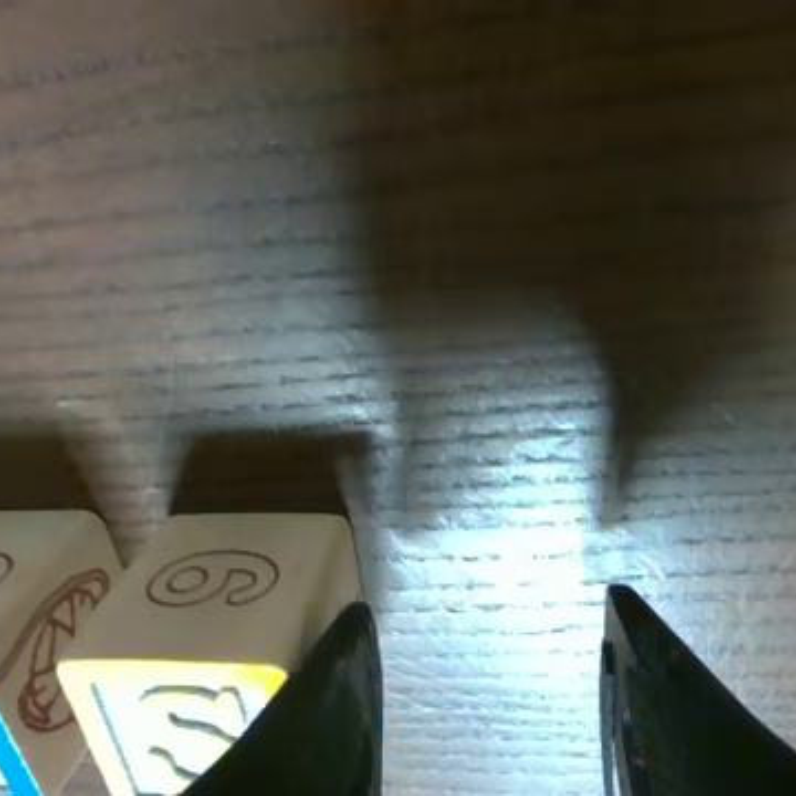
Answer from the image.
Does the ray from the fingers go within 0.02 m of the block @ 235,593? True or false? false
